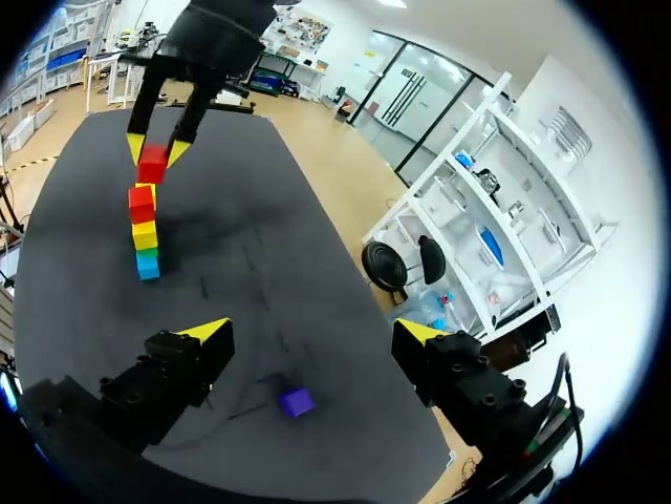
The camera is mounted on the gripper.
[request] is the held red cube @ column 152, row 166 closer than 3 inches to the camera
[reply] no
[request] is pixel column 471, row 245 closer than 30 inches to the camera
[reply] no
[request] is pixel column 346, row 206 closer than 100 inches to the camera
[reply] yes
